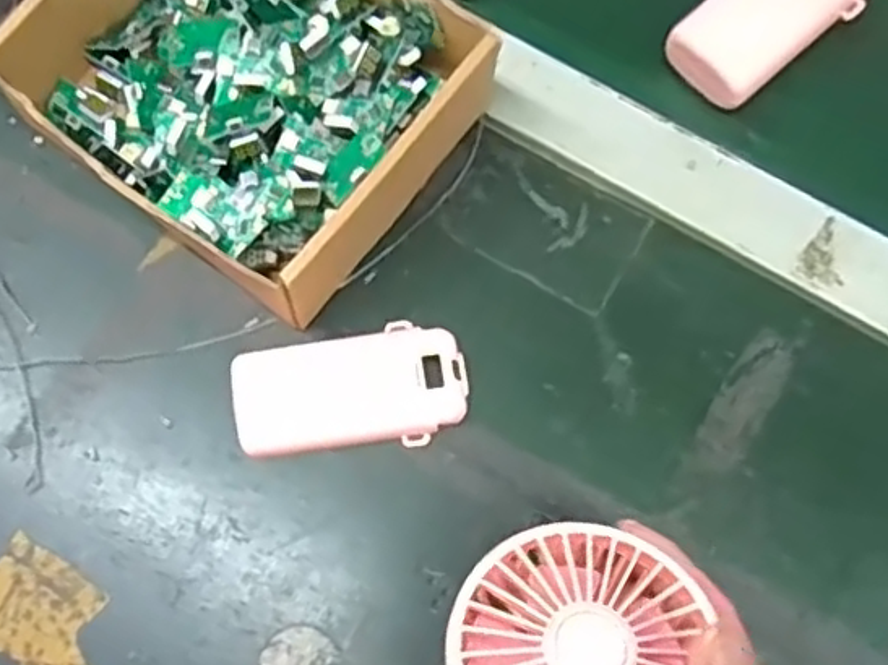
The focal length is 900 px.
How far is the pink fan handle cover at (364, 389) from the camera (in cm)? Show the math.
Opposite edges: (231, 398), (469, 381)
Physical size ≈ 9.9 cm
Size in the image = √((469 - 231)² + (398 - 381)²) = 239 px
Distance = focal length × physical size / size in the image = 900 × 9.9 / 239 = 37.3 cm
